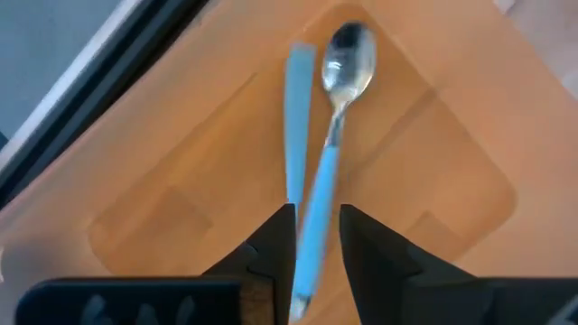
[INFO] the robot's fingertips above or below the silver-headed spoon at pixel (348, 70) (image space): below
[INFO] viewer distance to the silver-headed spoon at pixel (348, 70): 16.3 centimetres
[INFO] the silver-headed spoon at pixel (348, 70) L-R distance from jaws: 2.1 centimetres to the right
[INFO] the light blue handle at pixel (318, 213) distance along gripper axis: 5.7 centimetres
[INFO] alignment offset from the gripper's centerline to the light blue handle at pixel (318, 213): 0.5 centimetres to the right, 3.1 centimetres down
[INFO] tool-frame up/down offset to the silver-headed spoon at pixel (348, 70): 4.9 centimetres up
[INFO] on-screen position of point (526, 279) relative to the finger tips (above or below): below
